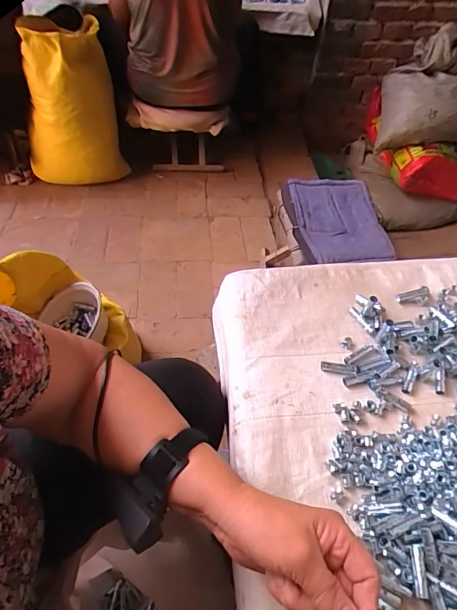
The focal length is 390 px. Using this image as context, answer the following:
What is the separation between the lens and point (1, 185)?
148.1cm

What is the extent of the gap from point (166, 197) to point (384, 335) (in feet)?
3.790

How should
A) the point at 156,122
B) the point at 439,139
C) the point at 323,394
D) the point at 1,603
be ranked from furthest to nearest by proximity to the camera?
the point at 439,139, the point at 156,122, the point at 323,394, the point at 1,603

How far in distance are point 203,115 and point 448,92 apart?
111.8 centimetres

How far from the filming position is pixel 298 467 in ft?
1.387

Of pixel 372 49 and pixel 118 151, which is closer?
pixel 118 151

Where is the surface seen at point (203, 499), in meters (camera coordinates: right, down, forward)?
(-0.022, 0.165, 0.330)

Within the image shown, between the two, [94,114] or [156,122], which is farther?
[156,122]

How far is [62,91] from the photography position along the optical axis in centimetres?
112.7

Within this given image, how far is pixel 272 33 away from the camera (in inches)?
62.13

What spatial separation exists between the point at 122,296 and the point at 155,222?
13.78 inches

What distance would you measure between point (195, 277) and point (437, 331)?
833 mm

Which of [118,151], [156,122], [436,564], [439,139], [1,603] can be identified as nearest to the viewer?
[1,603]

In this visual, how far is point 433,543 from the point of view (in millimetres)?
368

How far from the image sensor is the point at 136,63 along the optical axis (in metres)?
1.231

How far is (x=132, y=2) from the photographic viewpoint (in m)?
1.067

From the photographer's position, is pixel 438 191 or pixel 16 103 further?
pixel 438 191

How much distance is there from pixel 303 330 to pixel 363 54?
1.845 meters

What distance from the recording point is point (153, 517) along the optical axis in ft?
1.118

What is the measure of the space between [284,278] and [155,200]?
3.368 ft

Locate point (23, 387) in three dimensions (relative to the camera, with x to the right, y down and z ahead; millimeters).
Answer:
(-173, 70, 327)

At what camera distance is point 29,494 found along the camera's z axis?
386 millimetres

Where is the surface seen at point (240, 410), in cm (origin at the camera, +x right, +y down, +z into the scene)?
(1.4, 12.5, 46.2)
